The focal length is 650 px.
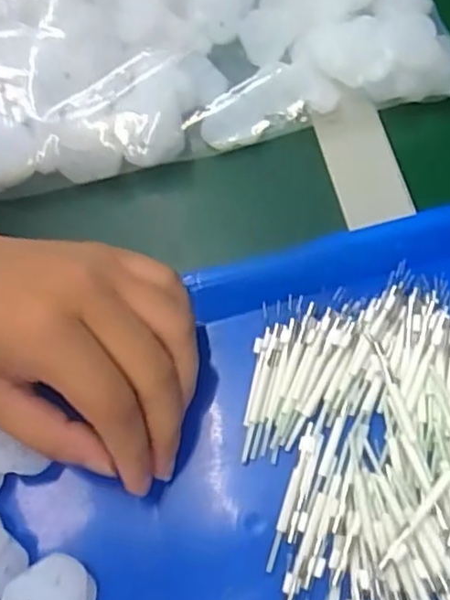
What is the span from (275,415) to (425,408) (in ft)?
0.237

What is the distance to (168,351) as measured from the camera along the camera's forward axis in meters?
0.299

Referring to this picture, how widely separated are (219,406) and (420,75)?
0.226 metres

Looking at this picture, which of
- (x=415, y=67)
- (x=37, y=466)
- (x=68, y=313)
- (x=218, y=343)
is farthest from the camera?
(x=415, y=67)

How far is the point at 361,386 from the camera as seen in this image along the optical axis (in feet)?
1.041

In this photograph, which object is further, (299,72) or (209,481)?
(299,72)

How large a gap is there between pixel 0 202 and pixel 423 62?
0.852ft

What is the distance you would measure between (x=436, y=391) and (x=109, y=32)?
0.281 metres

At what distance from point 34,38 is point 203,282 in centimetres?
17.3

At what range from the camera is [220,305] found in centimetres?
34.6

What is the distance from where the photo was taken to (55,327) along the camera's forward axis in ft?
0.872

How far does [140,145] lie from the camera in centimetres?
38.1

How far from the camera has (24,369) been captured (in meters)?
0.273

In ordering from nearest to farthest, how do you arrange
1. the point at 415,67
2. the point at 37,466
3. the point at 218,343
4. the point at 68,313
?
the point at 68,313, the point at 37,466, the point at 218,343, the point at 415,67

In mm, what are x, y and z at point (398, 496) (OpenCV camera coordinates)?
(79, 89, 289)

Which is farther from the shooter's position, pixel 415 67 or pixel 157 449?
pixel 415 67

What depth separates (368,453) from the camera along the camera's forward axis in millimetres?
302

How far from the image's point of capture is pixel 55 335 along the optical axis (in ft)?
0.870

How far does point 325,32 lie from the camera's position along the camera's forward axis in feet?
1.313

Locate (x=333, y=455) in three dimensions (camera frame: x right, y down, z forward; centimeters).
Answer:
(5.3, 7.6, 31.0)

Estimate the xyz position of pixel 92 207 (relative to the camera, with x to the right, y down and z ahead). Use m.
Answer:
(-0.077, -0.055, 0.395)

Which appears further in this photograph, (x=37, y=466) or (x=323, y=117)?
(x=323, y=117)

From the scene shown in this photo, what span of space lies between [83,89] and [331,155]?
0.483ft
